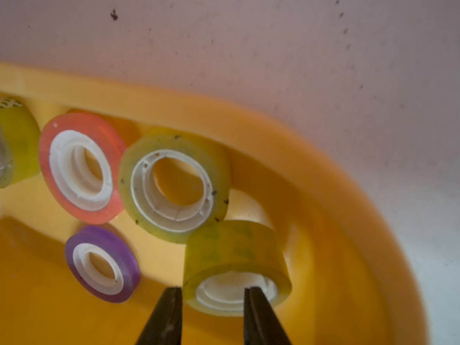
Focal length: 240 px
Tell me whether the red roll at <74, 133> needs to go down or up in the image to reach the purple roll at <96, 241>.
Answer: Down
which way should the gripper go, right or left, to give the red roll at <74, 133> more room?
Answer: Right
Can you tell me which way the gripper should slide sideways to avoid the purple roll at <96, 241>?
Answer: Right
